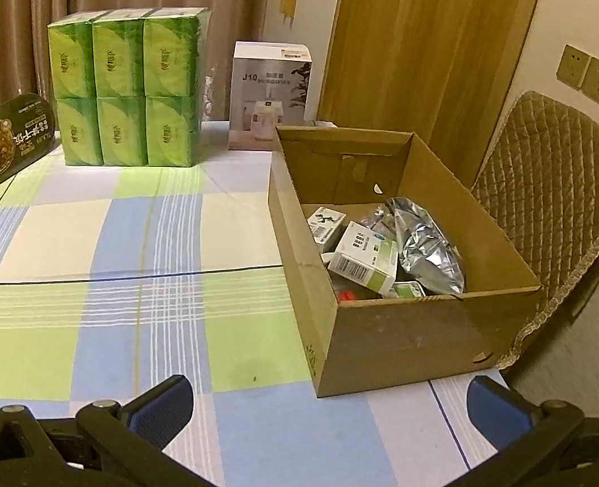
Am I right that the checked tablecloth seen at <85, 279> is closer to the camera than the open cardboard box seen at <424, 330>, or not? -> No.
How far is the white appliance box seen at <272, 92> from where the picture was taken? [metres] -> Maybe 0.697 m.
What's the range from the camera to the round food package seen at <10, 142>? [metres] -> The depth is 0.609 m.
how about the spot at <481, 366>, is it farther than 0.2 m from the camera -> Yes.
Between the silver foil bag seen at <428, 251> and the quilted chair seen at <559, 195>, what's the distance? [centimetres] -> ~49.7 cm
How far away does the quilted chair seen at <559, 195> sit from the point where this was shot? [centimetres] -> It's about 76.2 cm away.
